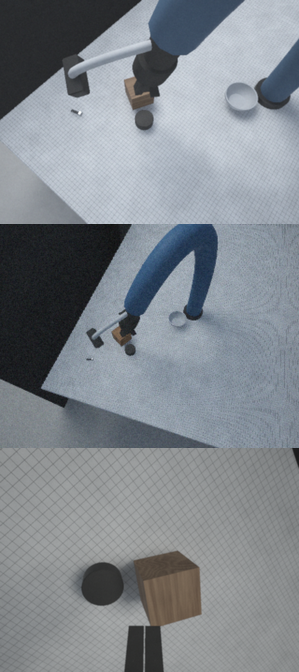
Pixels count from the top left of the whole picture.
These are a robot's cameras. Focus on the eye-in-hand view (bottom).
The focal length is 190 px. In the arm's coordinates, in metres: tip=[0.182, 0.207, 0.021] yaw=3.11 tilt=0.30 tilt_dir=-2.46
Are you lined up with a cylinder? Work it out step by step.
Cylinder: pixel (102, 584)
Where the gripper would land: (124, 570)
Gap right in the picture: about -0.028 m
Gap up in the picture: about -0.005 m
Picture right, in the arm's axes = (cos(yaw), sin(yaw)) = (cos(3.11), sin(3.11)) = (-1.000, 0.032)
Picture up, in the arm's axes = (-sin(yaw), cos(yaw)) = (-0.032, -1.000)
Move = gap right * picture right + gap up * picture up = -0.028 * (-1.000, 0.032) + (-0.005) * (-0.032, -1.000) = (0.028, 0.004) m
Goal = tip + move = (0.182, 0.207) + (0.028, 0.004) = (0.210, 0.211) m
Length of the move = sqrt(0.028^2 + 0.004^2) = 0.028 m
Lined up (within 0.02 m)? 0.028 >= 0.02, so no
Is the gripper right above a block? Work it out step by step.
Block: pixel (168, 588)
Where the gripper would land: (124, 570)
Gap right in the picture: about 0.037 m
Gap up in the picture: about 0.003 m
Picture right, in the arm's axes = (cos(yaw), sin(yaw)) = (cos(3.11), sin(3.11)) = (-1.000, 0.032)
Picture up, in the arm's axes = (-sin(yaw), cos(yaw)) = (-0.032, -1.000)
Move = gap right * picture right + gap up * picture up = 0.037 * (-1.000, 0.032) + 0.003 * (-0.032, -1.000) = (-0.037, -0.002) m
Goal = tip + move = (0.182, 0.207) + (-0.037, -0.002) = (0.145, 0.205) m
Length of the move = sqrt((-0.037)^2 + (-0.002)^2) = 0.037 m
Lined up (within 0.02 m)? 0.037 >= 0.02, so no
